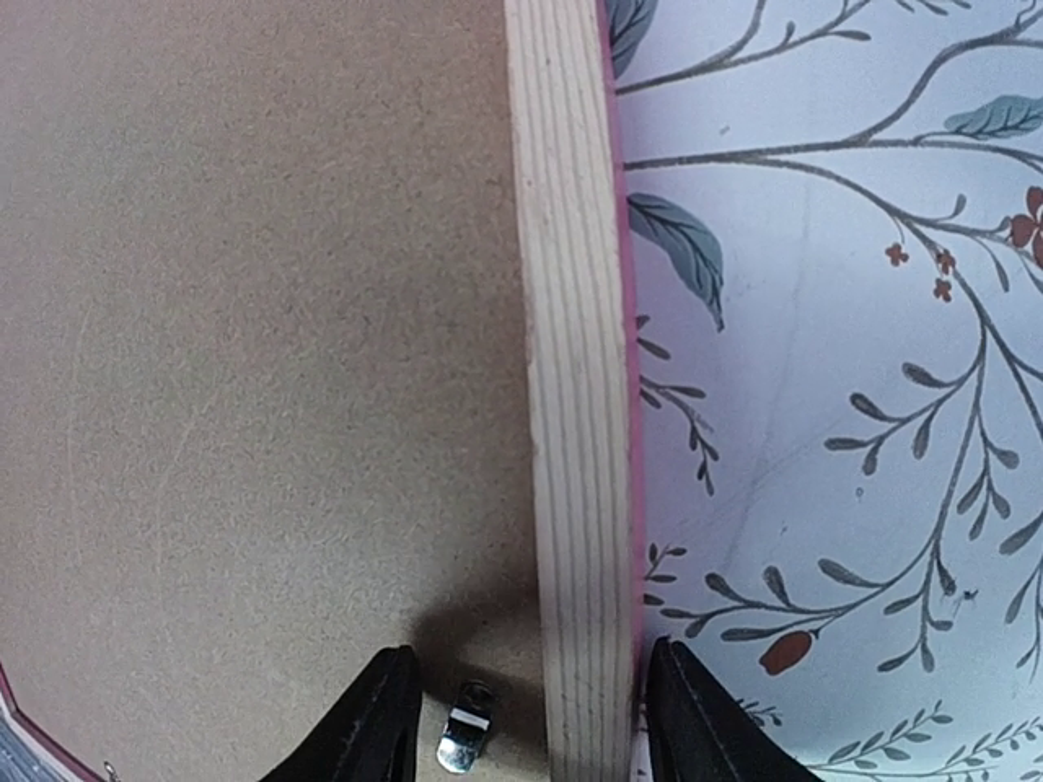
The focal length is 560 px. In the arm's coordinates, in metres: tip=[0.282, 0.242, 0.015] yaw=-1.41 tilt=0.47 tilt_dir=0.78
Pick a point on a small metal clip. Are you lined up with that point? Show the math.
Small metal clip: pixel (465, 733)
Where the gripper would land: (535, 666)
Gap right in the image ≈ -0.013 m
Gap up in the image ≈ -0.016 m
Image right, in the arm's axes = (cos(yaw), sin(yaw)) = (cos(-1.41), sin(-1.41)) = (0.160, -0.987)
Image up, in the arm's axes = (-sin(yaw), cos(yaw)) = (0.987, 0.160)
Move = gap right · image right + gap up · image up = -0.013 · (0.160, -0.987) + (-0.016) · (0.987, 0.160) = (-0.018, 0.010) m
New position = tip + move = (0.282, 0.242) + (-0.018, 0.010) = (0.264, 0.252) m
Distance to move = √((-0.018)² + 0.010²) = 0.021 m
Lined up (within 0.02 m)? 0.021 ≥ 0.02, so no
